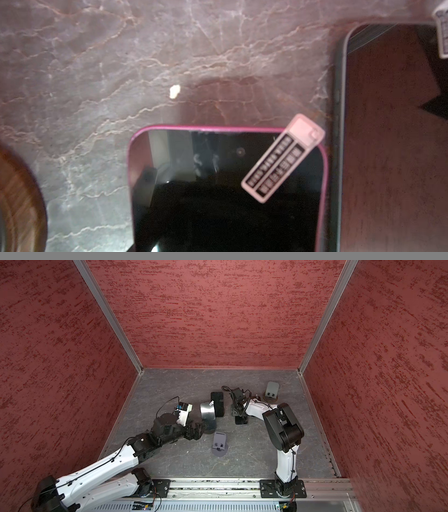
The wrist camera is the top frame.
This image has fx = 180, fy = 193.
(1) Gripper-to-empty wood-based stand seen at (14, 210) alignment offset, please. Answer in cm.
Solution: left: 9.9 cm; up: 1.9 cm
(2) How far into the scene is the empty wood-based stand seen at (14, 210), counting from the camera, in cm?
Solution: ~9.1 cm
